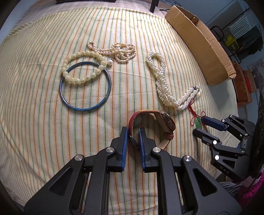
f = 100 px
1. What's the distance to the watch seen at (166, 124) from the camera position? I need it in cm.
The depth is 12.1 centimeters.
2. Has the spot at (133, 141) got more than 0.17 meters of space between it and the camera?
No.
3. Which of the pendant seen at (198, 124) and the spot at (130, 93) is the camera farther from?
The pendant seen at (198, 124) is deeper.
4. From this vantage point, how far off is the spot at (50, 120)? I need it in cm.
It's about 9.6 centimeters away.
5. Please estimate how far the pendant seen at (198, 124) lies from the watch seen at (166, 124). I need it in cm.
I'd say 9.2 centimeters.
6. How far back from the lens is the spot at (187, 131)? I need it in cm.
I'd say 15.1 centimeters.
